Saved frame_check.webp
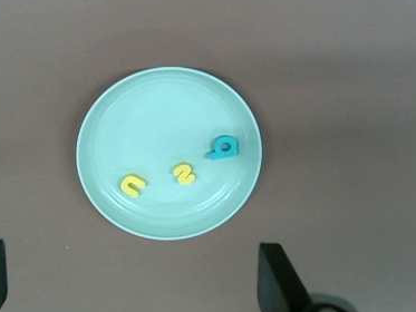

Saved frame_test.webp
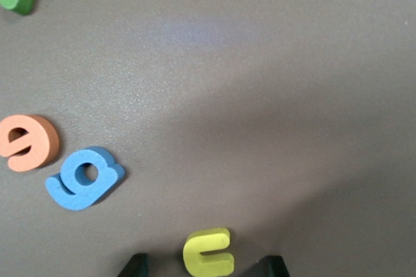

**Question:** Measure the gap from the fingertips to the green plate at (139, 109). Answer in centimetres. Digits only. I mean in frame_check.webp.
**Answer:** 30.8

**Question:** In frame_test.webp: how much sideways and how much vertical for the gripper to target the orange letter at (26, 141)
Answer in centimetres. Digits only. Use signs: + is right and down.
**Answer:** -8.4, -7.3

